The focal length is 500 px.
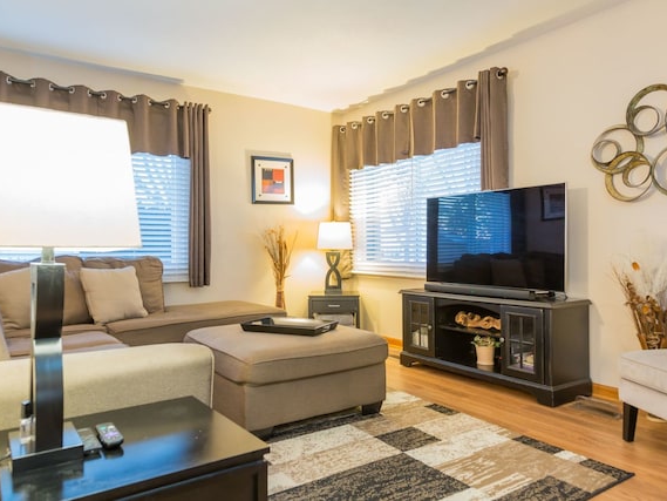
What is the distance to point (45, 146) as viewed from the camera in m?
1.03

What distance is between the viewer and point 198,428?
130 centimetres

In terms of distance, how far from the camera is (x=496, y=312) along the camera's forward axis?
3658mm

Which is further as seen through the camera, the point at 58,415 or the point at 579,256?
the point at 579,256

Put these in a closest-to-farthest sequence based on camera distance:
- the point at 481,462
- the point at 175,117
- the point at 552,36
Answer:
the point at 481,462 < the point at 552,36 < the point at 175,117

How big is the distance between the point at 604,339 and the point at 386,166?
8.39 ft

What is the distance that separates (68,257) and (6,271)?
45 centimetres

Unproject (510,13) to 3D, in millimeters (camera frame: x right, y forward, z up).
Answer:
(1176, 3304, 1574)

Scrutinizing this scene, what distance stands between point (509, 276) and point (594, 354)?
74 centimetres

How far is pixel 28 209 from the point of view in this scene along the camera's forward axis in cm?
99

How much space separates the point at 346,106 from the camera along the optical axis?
5.29m

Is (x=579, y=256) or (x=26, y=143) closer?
(x=26, y=143)

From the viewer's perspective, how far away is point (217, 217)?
4.70 meters

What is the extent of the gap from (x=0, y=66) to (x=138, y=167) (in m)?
1.20

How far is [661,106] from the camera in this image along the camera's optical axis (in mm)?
2941

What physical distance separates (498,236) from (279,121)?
103 inches

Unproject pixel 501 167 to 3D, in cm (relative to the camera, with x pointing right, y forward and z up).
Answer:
(126, 372, 62)

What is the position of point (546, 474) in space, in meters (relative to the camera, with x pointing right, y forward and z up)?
(0.91, 2.13, -0.96)

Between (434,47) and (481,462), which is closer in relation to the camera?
(481,462)

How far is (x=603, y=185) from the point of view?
3.24 m

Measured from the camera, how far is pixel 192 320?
12.0 ft

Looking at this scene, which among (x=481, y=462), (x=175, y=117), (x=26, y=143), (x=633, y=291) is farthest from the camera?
(x=175, y=117)

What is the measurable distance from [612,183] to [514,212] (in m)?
0.62
